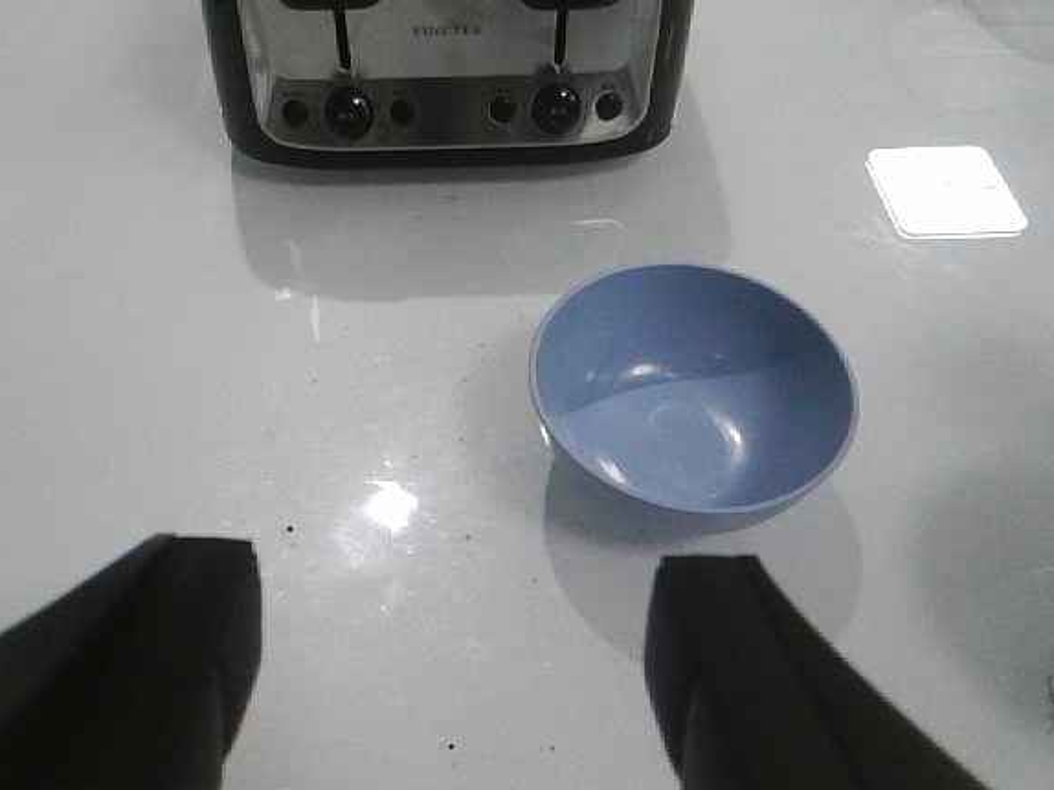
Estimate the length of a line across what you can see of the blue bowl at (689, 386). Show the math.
True span: about 13.3 cm
Edge pixels: (537, 337), (849, 441)
Apparent span = sqrt((849 - 537)^2 + (441 - 337)^2) = 329 px
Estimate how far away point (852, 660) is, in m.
0.36
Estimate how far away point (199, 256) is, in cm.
49.7
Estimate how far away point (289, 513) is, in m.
0.40
